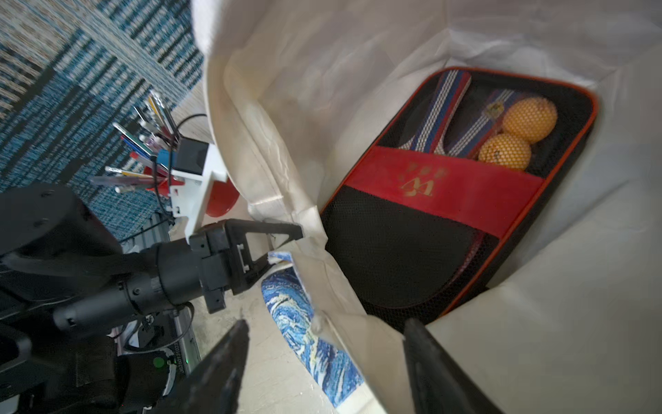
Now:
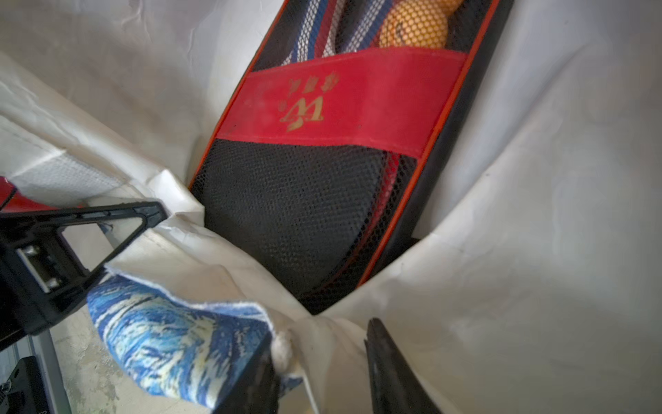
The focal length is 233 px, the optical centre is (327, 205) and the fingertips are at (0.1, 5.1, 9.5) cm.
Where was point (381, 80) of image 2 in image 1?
[479, 182]
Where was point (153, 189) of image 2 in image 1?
[300, 217]
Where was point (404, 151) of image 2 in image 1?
[490, 232]
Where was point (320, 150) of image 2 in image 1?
[427, 215]
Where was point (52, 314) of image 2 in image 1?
[244, 285]
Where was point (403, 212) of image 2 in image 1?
[484, 270]
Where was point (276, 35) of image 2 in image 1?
[398, 123]
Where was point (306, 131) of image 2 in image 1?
[418, 200]
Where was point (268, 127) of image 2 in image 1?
[388, 189]
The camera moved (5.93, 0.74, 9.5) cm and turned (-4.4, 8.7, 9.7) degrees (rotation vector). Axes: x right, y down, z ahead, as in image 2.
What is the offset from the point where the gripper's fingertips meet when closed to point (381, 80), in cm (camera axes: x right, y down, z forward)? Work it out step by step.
In image 1: (479, 182)
Lens distortion: small, but non-square pixels can throw off triangulation
Estimated depth: about 12.4 cm
Right of the camera: about 2.9 cm
Down from the camera: about -6.2 cm
From the fingertips = (right, down, depth) - fingertips = (2.9, -6.2, 12.4) - (0.1, 5.1, 9.5) = (2.8, -11.3, 2.9) cm
Between the fingers? no
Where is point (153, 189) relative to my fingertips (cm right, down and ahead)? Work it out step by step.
In image 1: (300, 217)
Lens distortion: small
Without the rotation = (300, 217) rotated by (4.4, -8.7, -9.7) degrees = (264, 207)
Parallax in x = 264 - 153 = 111 px
Pixels from centre = 264 - 327 = -63 px
Depth = (focal length * move right - pixels from centre * move ahead) / parallax = (233 * 5.93 - (-63) * 9.5) / 111 = (1381.69 - (-598.5)) / 111 = 1980.19 / 111 = 17.8 cm
Right of the camera = (x - centre x) * depth / focal length = (153 - 327) * 17.8 / 233 = -13.3 cm
Down from the camera = (y - centre y) * depth / focal length = (189 - 205) * 17.8 / 233 = -1.2 cm
From the fingertips = (right, down, depth) - fingertips = (-13.3, -1.2, 17.8) - (0.1, 5.1, 9.5) = (-13.4, -6.3, 8.3) cm
Between the fingers? no
